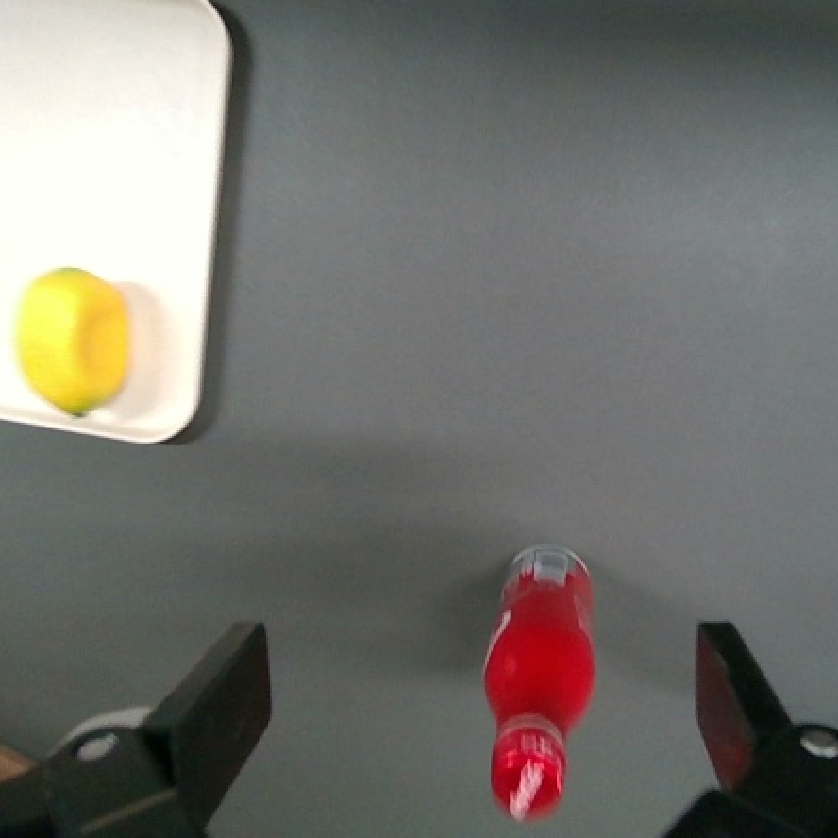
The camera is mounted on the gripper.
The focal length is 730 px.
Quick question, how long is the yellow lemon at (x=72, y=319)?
About 8.2 cm.
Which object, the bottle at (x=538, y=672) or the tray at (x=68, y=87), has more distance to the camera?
The tray.
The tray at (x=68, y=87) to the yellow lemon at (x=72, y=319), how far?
About 14.5 cm.
